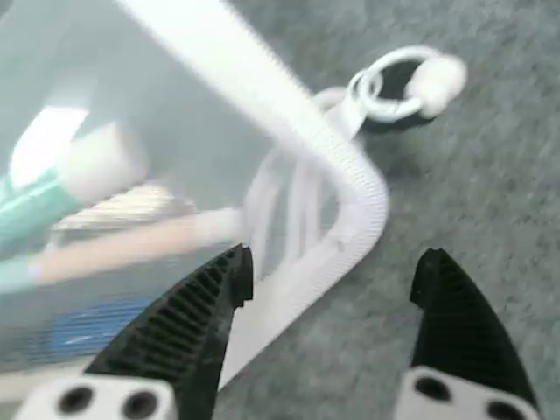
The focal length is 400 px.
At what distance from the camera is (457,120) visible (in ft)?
0.452

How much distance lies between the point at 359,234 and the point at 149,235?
0.074m

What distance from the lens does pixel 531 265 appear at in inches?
5.82

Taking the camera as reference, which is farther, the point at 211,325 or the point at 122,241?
the point at 122,241

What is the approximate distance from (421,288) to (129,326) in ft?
0.263

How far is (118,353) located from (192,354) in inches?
0.60

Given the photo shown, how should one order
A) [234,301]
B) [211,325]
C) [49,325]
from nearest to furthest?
1. [211,325]
2. [234,301]
3. [49,325]

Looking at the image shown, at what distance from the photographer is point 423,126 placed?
0.138 metres

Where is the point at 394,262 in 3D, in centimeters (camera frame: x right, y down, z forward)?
(4.4, 2.1, 14.7)

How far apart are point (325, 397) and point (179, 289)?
3.41 inches

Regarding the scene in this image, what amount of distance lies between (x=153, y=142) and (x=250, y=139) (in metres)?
0.034

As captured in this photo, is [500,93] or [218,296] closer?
[218,296]

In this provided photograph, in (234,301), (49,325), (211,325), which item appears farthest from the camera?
(49,325)

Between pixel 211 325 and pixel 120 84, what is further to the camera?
pixel 120 84

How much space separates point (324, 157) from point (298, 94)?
0.073 feet

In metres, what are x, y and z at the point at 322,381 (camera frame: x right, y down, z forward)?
(0.018, 0.068, 0.156)

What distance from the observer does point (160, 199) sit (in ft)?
0.458

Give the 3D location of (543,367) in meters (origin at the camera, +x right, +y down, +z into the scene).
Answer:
(0.106, 0.064, 0.156)

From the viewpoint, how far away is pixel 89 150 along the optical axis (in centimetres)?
13.7

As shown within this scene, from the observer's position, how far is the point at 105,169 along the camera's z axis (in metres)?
0.138

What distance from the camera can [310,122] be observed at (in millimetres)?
129

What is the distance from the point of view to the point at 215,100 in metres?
0.132

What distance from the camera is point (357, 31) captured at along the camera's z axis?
0.132 metres
